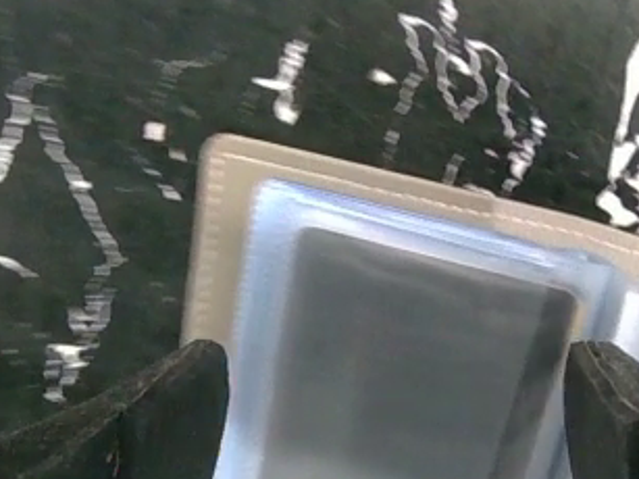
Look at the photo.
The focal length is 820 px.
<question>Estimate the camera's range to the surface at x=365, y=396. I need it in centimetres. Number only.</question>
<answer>17.3</answer>
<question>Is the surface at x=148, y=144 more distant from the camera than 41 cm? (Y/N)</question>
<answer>N.</answer>
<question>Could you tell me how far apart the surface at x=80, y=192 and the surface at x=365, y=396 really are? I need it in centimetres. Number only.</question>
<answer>7.7</answer>
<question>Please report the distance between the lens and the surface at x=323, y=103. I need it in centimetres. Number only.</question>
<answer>16.4</answer>
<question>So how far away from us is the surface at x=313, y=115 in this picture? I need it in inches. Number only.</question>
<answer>6.5</answer>
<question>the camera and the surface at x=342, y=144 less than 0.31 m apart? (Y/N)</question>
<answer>Y.</answer>
